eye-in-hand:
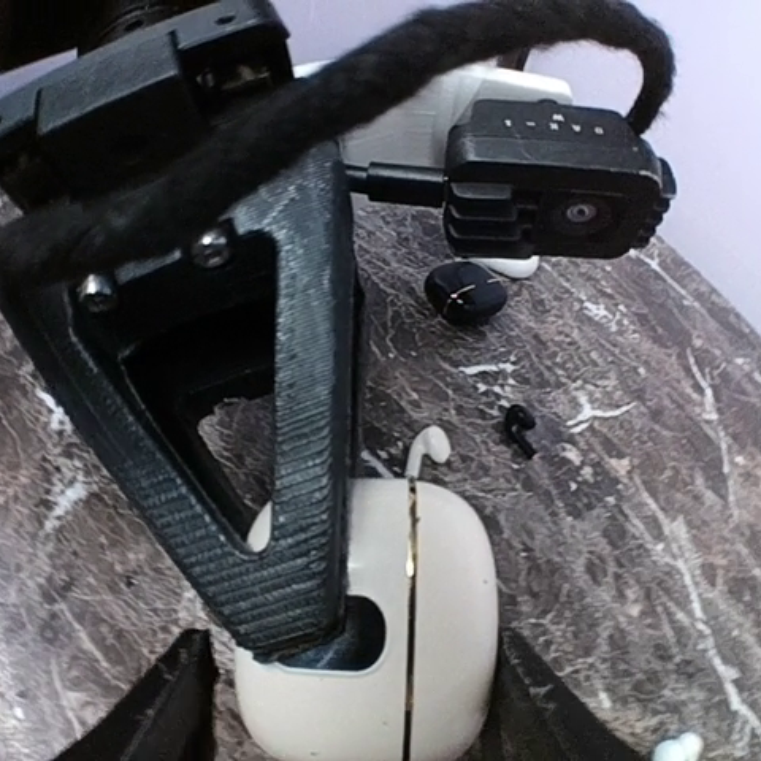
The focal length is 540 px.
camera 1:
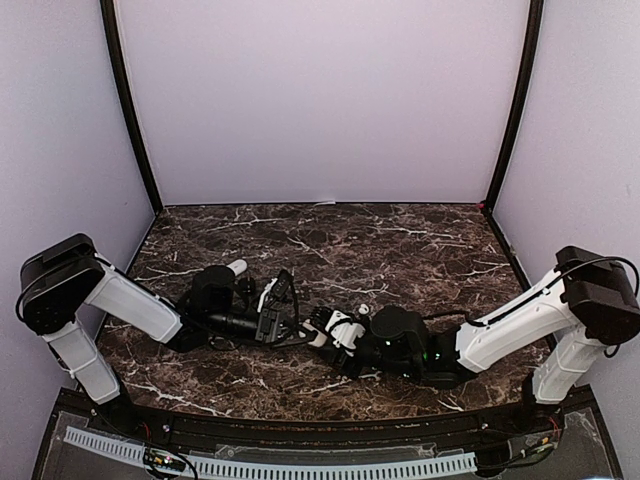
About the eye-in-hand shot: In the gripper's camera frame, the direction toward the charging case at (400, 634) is up.
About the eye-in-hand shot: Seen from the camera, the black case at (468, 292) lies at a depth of 325 mm.
